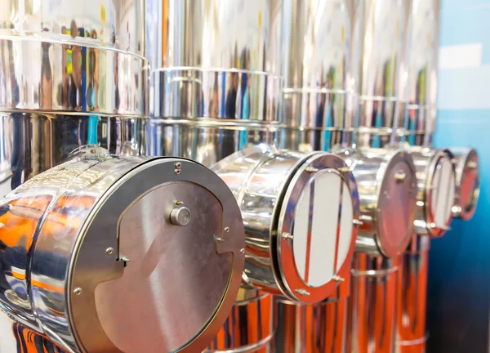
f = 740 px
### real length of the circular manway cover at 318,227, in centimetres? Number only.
24.9

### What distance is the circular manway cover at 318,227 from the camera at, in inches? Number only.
49.4

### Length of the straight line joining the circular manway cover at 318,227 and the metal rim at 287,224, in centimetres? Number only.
10.5

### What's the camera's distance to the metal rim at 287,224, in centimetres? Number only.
116.7

